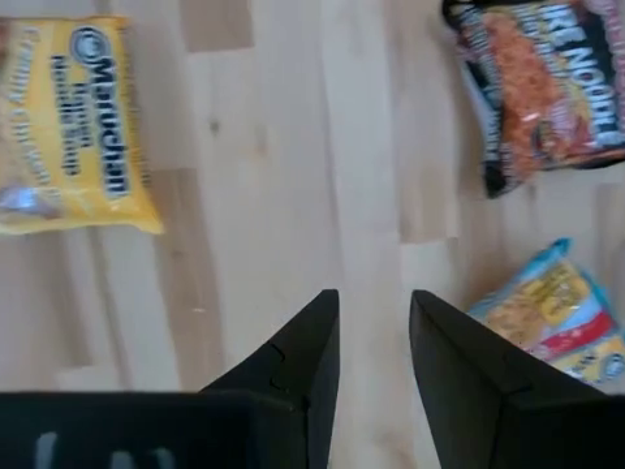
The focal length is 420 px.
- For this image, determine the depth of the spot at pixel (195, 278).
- 12.3 inches.
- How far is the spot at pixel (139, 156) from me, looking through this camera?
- 11.2 inches.
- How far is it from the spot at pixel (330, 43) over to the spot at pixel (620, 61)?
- 7.3 inches.
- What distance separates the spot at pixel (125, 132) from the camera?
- 10.6 inches.
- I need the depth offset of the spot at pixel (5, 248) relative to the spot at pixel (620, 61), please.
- 2.3 inches.
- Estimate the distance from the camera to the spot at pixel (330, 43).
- 11.3 inches.
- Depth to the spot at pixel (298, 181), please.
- 11.9 inches.
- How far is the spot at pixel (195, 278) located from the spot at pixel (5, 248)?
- 5.3 inches.
